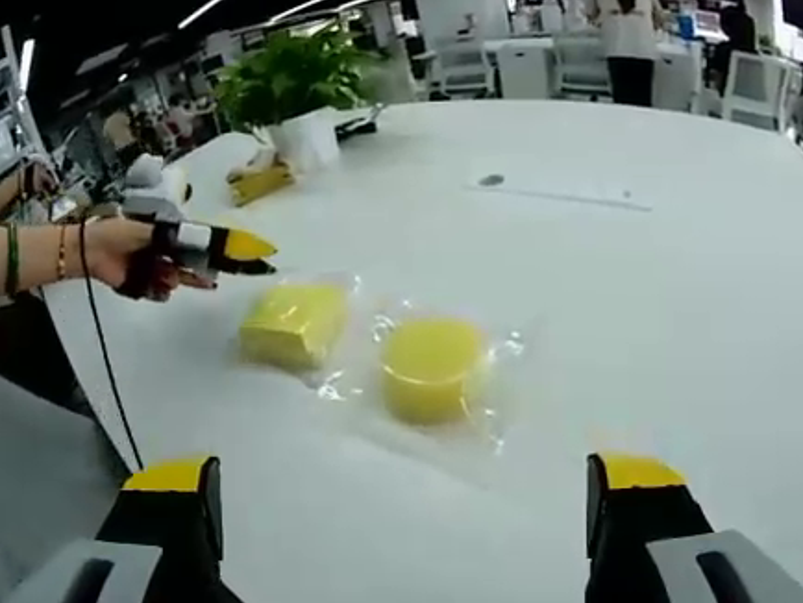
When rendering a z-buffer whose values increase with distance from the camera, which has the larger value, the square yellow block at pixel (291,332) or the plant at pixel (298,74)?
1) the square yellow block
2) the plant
2

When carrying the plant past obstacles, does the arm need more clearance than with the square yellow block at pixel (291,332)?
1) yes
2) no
1

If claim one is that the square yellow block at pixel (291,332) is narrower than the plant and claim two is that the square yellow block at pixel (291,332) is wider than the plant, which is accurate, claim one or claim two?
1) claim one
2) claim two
1

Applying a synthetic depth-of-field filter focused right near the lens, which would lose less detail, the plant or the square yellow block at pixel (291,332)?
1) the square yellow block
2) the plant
1

